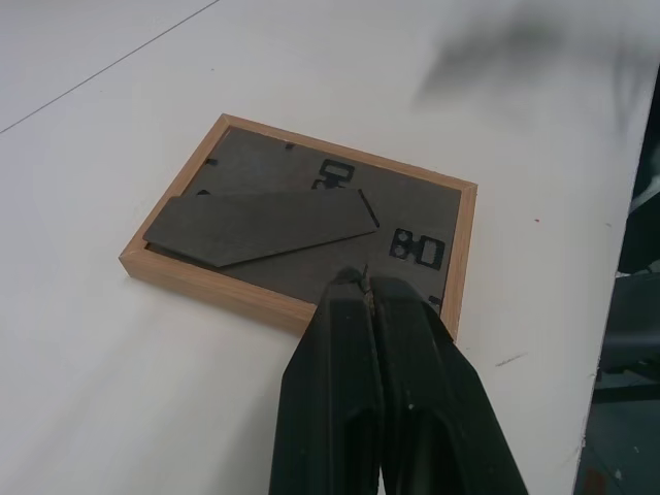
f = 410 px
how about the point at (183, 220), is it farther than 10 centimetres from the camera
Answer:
yes
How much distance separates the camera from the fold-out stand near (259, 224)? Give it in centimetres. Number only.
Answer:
17.5
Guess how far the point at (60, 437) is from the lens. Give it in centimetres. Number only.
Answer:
15.0
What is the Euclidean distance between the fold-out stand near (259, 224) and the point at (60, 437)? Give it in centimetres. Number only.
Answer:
11.0
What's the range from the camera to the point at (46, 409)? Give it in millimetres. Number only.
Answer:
155
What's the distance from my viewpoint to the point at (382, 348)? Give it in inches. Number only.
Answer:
2.6
